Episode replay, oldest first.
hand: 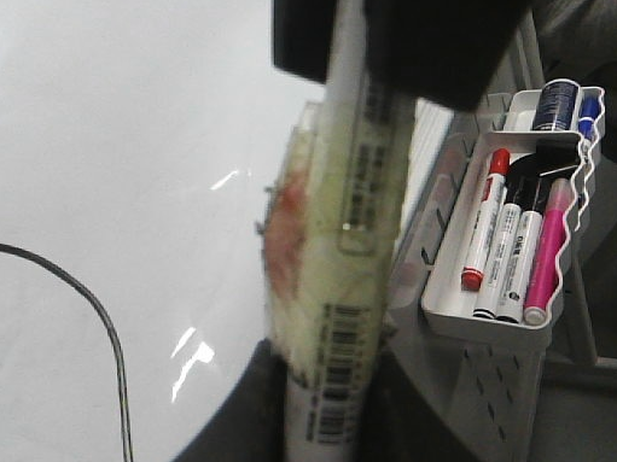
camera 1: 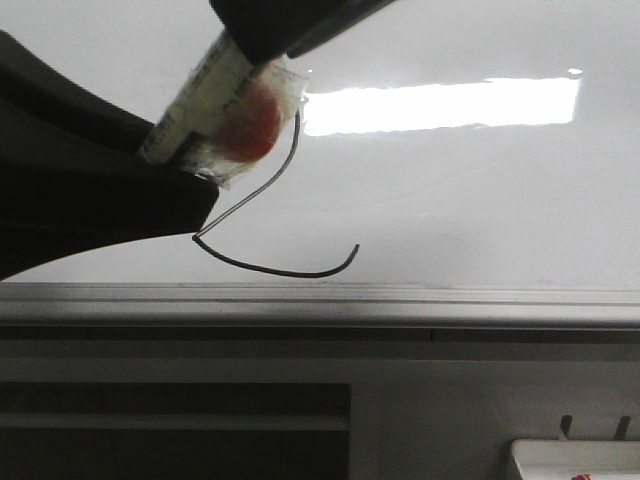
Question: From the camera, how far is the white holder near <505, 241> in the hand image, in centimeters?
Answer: 43.5 centimeters.

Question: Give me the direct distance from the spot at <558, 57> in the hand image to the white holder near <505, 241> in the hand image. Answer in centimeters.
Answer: 32.2 centimeters.

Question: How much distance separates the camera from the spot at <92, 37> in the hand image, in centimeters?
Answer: 26.1 centimeters.

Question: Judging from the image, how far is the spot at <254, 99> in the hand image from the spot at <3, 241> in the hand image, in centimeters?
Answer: 12.6 centimeters.

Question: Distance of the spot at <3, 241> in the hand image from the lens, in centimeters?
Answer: 21.1 centimeters.

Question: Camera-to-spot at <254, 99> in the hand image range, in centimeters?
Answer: 28.2 centimeters.

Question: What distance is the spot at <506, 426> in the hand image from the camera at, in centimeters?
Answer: 59.4 centimeters.

